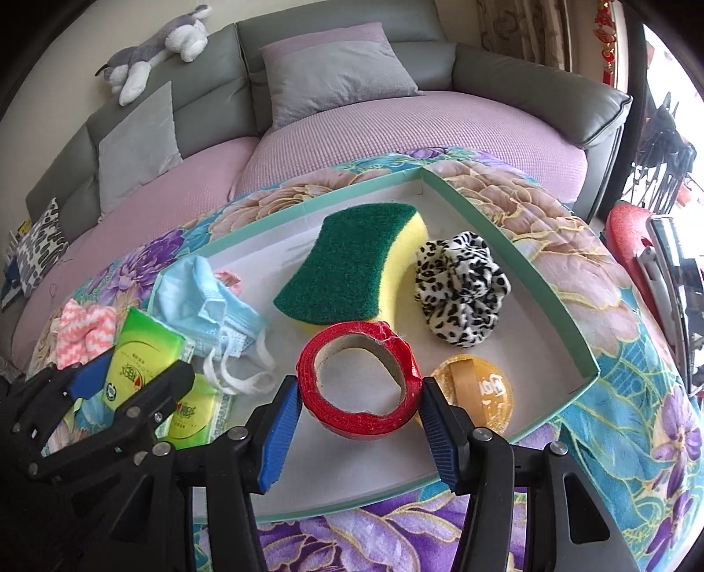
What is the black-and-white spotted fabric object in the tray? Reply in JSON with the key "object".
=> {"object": "scrunchie"}
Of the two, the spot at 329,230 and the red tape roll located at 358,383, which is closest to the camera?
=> red tape roll located at 358,383
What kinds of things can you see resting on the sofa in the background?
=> Cushions and a plush toy
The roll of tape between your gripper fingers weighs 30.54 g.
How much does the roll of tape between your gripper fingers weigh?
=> 30.54 g
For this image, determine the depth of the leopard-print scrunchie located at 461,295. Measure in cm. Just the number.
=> 14
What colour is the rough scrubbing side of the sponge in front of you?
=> The scrubbing side of the sponge is dark green.
